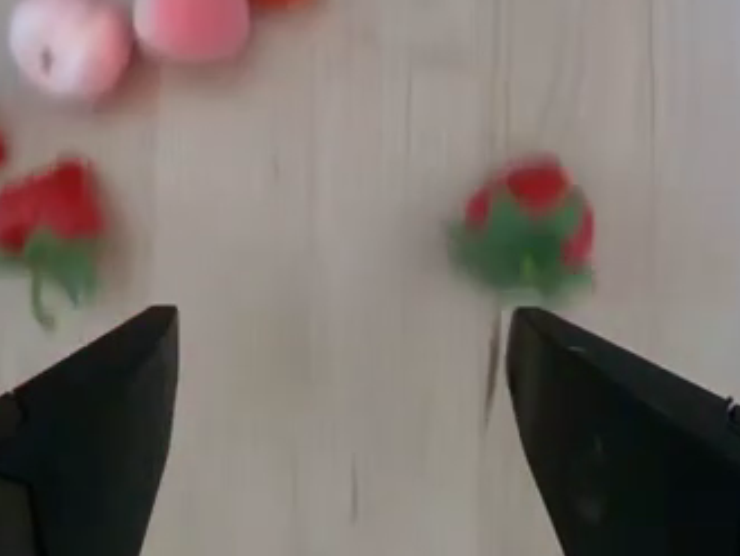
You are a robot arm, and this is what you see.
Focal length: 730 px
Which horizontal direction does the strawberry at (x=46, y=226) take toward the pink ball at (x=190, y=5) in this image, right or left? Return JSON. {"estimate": "right"}
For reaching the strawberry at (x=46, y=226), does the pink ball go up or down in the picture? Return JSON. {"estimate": "down"}
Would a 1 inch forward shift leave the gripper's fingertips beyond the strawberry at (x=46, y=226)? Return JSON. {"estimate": false}
